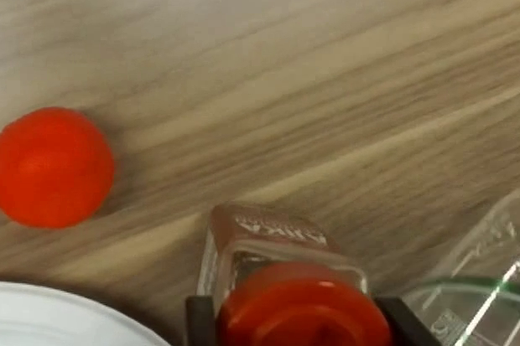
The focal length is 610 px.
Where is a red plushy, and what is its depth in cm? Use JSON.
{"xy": [50, 166], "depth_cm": 19.9}
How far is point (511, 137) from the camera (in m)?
0.26
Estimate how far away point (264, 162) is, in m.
0.25
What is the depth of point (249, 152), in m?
0.25
